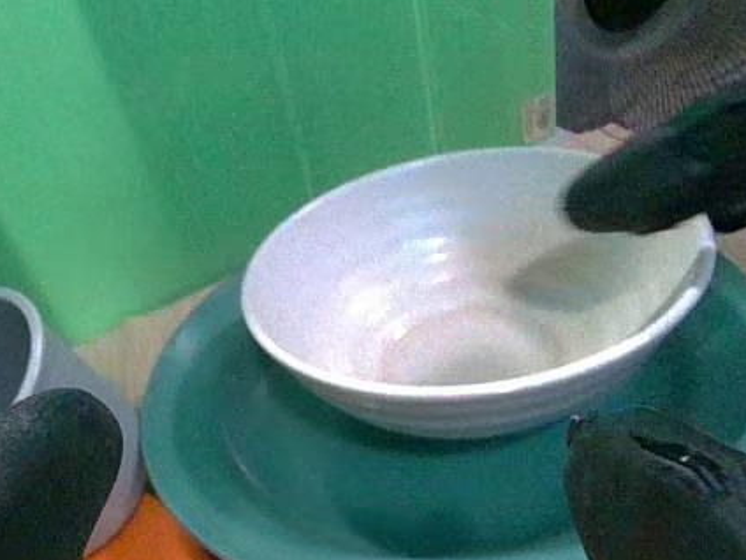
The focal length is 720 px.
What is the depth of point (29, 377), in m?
0.218
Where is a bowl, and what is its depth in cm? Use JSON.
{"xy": [433, 294], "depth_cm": 30.2}
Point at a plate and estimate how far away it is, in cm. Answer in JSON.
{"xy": [335, 508], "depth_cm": 25.1}
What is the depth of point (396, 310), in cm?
30.4
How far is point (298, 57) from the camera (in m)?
0.363
